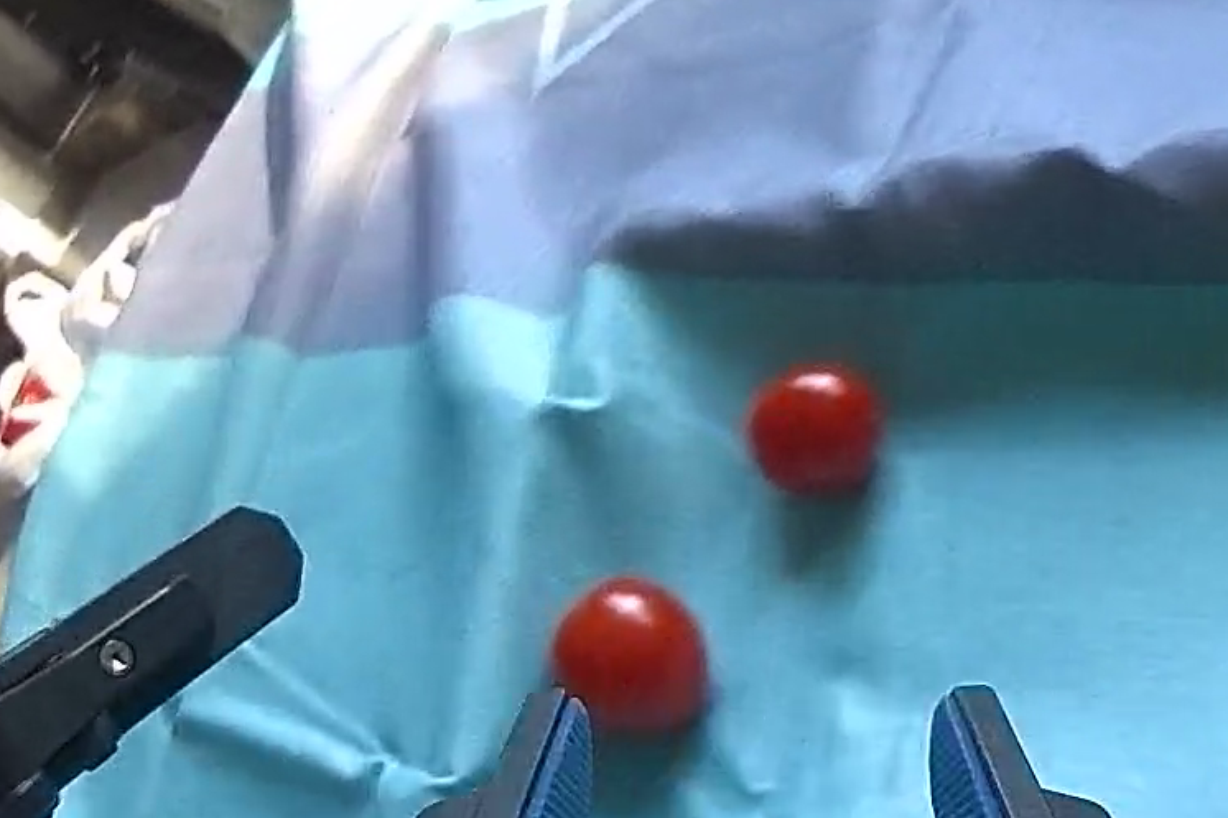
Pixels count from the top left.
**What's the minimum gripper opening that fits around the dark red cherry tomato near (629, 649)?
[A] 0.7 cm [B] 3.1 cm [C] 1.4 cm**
B

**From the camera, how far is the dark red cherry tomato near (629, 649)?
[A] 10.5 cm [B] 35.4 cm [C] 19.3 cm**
C

